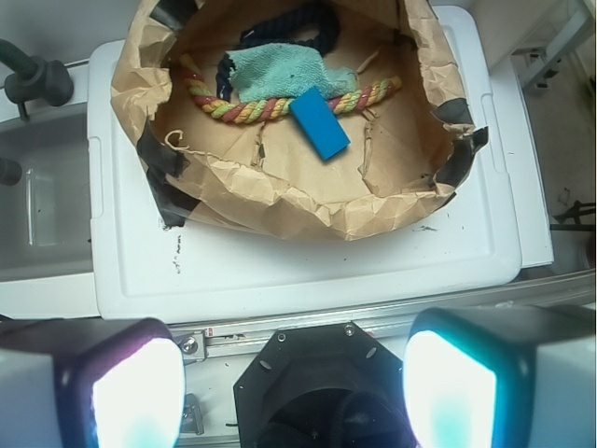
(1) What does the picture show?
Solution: An open brown paper bag on a white plastic surface holds ropes, a cloth and a block, with parts of a gripper at the bottom of the view.
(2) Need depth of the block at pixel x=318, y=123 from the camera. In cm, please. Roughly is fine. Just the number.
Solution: 29
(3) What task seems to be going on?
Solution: Putting items into or taking them out of a paper bag.
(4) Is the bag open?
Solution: Yes, the bag is open.
